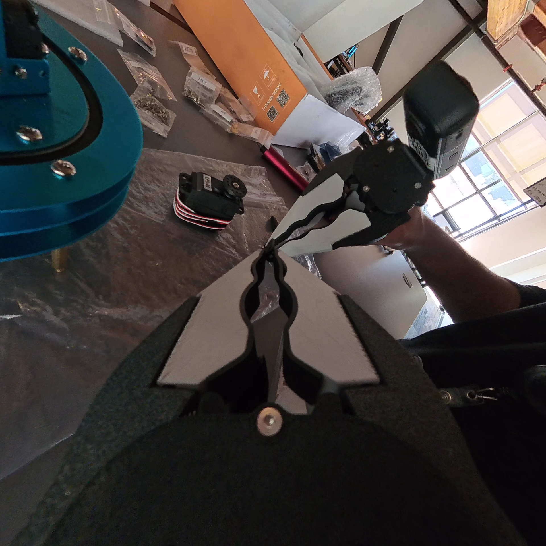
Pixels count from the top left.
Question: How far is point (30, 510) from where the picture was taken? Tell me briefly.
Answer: 8.8 centimeters.

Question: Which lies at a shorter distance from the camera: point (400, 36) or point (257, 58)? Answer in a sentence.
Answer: Pretty sure it's point (257, 58).

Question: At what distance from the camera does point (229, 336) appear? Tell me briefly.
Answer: 7.7 centimeters, roughly.

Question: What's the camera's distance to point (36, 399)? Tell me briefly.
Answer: Maybe 10.1 centimeters.

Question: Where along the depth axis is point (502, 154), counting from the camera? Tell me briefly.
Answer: Close to 424.0 centimeters.

